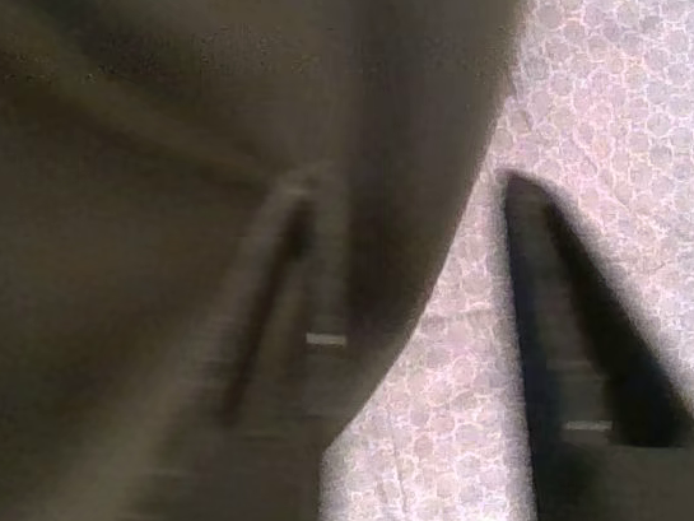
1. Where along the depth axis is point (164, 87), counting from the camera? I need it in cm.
approx. 18.2 cm
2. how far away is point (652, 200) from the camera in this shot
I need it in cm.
approx. 26.4 cm
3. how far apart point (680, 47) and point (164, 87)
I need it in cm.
approx. 16.4 cm
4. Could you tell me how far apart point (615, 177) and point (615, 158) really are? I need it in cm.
approx. 0.6 cm
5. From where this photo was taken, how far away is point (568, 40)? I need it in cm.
approx. 23.9 cm
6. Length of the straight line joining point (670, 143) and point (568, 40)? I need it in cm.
approx. 5.2 cm
